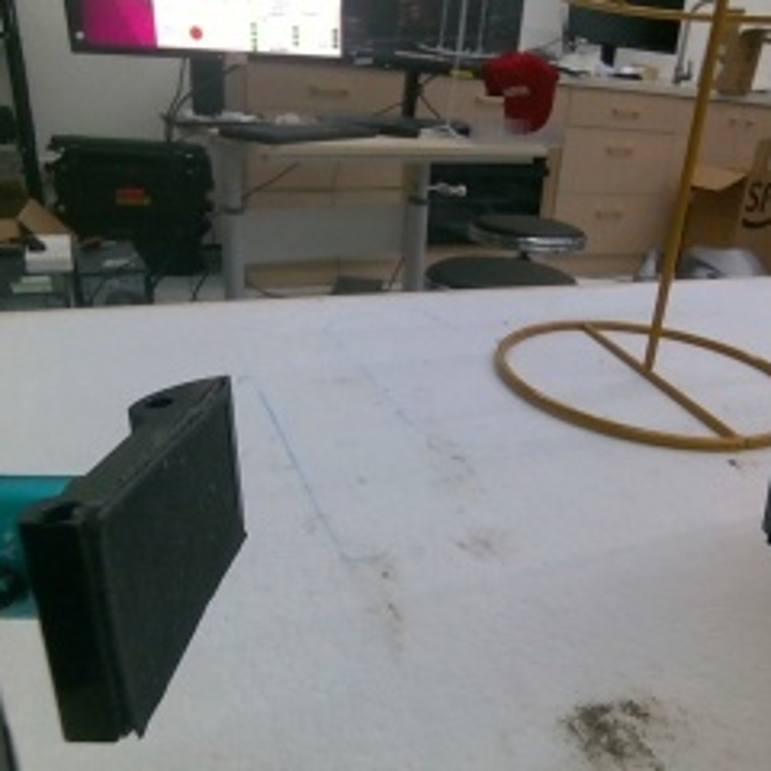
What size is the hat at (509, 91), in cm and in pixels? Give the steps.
Actual span ≈ 17.1 cm
Edge pixels: (486, 91), (554, 91)
Span in the image = 554 - 486 = 68 px
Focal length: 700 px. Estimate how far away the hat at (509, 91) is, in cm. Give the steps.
Depth = focal length · actual span / span in the image = 700 · 17.1 / 68 = 176.0 cm
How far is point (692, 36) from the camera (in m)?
2.905
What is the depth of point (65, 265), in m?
1.420
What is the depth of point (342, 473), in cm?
25.5
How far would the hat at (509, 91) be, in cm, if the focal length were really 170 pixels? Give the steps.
Depth = focal length · actual span / span in the image = 170 · 17.1 / 68 = 42.8 cm
